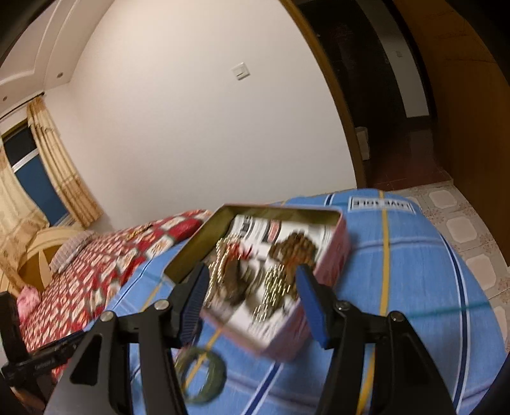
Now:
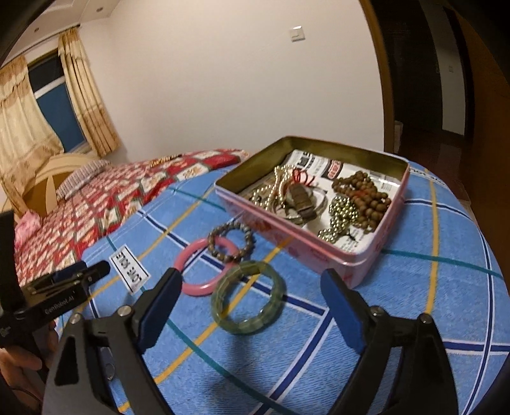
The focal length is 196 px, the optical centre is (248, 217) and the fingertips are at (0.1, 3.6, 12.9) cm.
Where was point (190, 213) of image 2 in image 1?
[154, 296]
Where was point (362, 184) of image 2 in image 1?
[292, 252]
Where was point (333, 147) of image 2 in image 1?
[267, 209]
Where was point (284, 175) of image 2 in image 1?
[227, 247]
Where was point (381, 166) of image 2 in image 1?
[318, 218]
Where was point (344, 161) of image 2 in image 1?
[283, 219]
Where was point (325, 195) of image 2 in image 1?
[261, 266]
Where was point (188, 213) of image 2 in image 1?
[153, 296]
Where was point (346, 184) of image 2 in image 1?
[280, 249]
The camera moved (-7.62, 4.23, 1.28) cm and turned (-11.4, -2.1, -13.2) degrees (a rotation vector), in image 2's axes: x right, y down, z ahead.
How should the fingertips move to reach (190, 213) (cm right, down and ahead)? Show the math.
In image 1: (154, 296)
Lens distortion: too large to triangulate
Depth by eye: about 28.8 cm
Right of the camera: about -8.9 cm
Down from the camera: about -0.7 cm
Offset = (right, down, depth) - fingertips = (-8.9, -0.7, 28.8) - (0.1, 3.6, 12.9) = (-9.0, -4.3, 15.9) cm
Between the fingers? no
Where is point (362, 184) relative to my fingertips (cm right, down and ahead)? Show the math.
In image 1: (292, 252)
Lens distortion: too large to triangulate
Depth by eye: about 18.7 cm
Right of the camera: about 12.5 cm
Down from the camera: about -3.6 cm
Offset = (right, down, depth) - fingertips = (12.5, -3.6, 18.7) - (0.1, 3.6, 12.9) = (12.4, -7.2, 5.8) cm
Between the fingers? no
